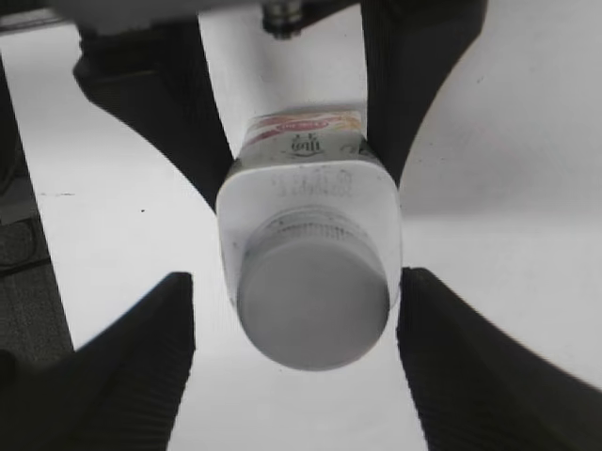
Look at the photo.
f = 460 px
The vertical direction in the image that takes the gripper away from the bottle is down.
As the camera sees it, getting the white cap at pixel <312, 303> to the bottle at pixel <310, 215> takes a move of 0 mm left, 21 mm up and 9 mm forward.
